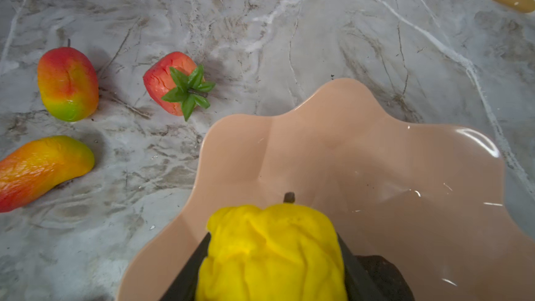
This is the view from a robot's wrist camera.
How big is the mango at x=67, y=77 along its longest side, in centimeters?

Approximately 7.6 cm.

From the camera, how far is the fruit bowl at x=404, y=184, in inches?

Approximately 6.5 in.

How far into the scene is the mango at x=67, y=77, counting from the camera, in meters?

Approximately 0.194 m.

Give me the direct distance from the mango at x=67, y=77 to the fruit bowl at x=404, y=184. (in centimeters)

Approximately 30.9 cm.

